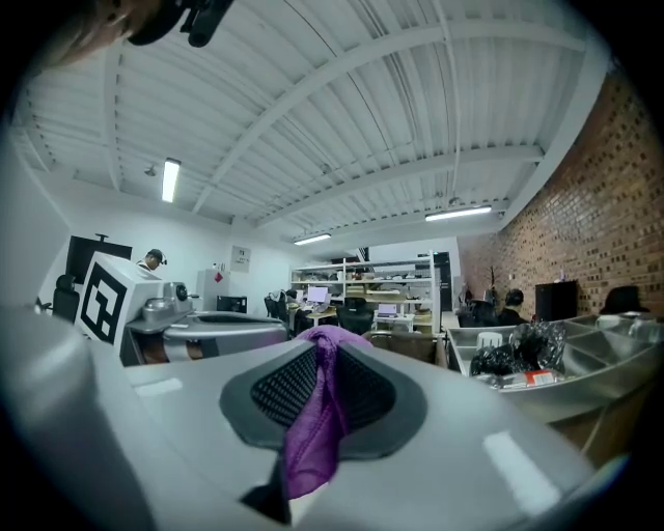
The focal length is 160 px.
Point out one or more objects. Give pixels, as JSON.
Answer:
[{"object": "cloth", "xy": [316, 421]}]

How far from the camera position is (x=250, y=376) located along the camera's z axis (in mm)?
56
